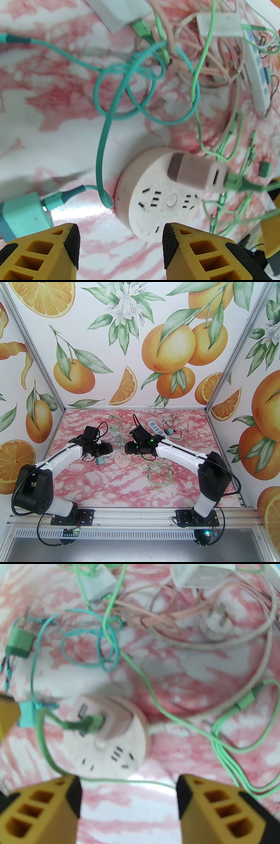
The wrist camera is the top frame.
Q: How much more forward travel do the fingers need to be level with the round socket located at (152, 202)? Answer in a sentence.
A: The forward offset of the round socket located at (152, 202) from the gripper's fingertips along the tool axis is 0.056 m.
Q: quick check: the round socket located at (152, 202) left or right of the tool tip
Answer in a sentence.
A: Relative to the end effector, the round socket located at (152, 202) falls on the right.
